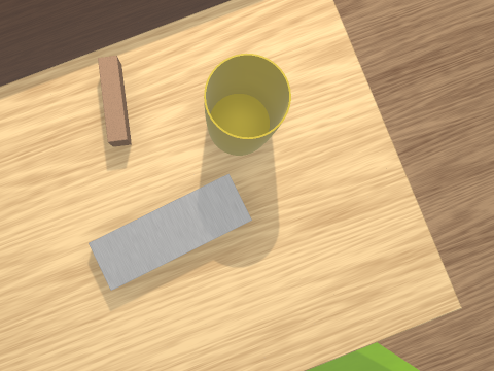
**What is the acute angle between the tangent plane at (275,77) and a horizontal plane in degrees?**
90

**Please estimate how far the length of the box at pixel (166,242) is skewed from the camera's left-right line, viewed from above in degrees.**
27

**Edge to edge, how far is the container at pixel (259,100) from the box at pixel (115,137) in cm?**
12.7

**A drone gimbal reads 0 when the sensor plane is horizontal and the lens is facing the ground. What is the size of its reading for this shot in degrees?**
6

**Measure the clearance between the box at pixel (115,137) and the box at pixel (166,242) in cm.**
11.8

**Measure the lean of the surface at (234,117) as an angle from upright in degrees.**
90

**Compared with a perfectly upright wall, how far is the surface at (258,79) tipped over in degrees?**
1

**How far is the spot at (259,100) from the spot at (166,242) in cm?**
27.9

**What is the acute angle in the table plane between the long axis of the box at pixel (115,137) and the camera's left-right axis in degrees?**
82

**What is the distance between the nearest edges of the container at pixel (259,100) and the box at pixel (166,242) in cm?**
3.4

